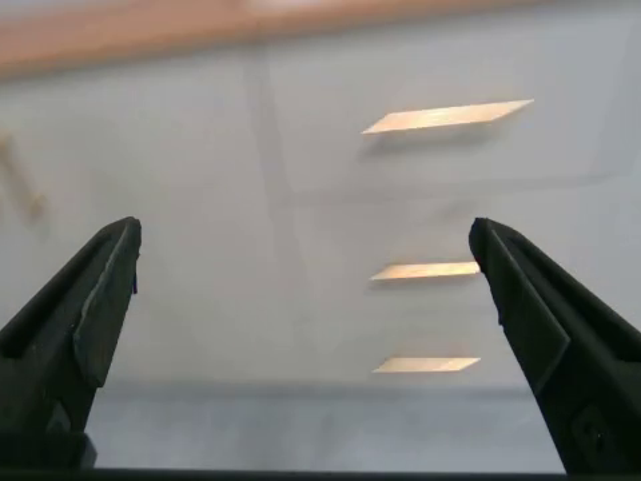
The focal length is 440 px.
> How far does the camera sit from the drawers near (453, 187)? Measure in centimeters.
Roughly 59.7 centimetres
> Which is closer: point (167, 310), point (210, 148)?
Point (210, 148)
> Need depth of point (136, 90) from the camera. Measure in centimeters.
Roughly 51.2 centimetres
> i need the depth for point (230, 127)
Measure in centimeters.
Roughly 54.3 centimetres
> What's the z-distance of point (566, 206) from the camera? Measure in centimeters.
Roughly 61.4 centimetres
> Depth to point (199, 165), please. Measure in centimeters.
Roughly 57.7 centimetres
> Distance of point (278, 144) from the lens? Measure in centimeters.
Roughly 55.9 centimetres
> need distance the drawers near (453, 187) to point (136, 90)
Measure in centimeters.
Roughly 42.2 centimetres
